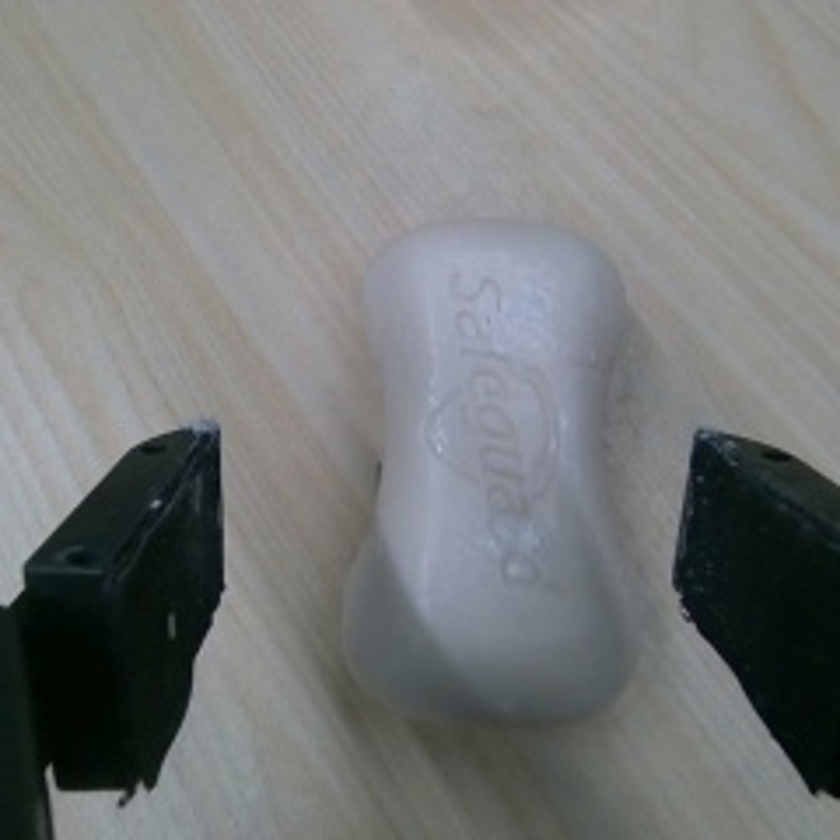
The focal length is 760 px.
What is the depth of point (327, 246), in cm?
17.1
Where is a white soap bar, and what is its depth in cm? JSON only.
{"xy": [484, 621], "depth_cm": 12.0}
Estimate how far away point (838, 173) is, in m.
0.174
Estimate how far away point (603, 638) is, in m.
0.122
